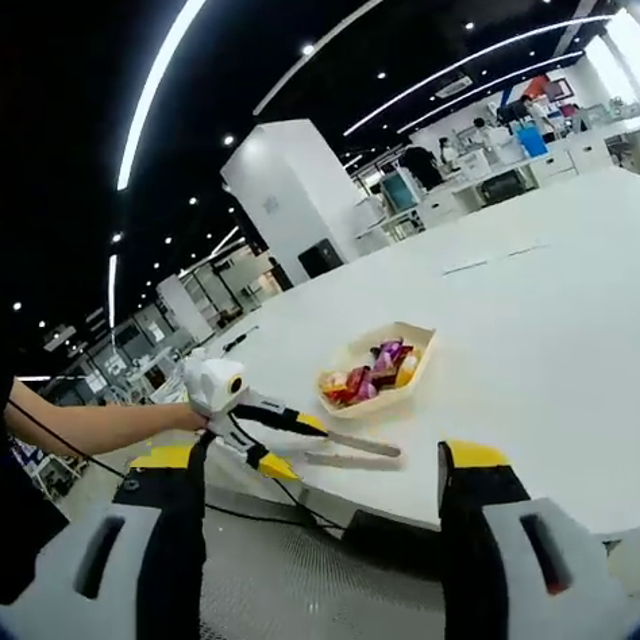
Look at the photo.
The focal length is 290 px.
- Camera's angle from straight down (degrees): 75
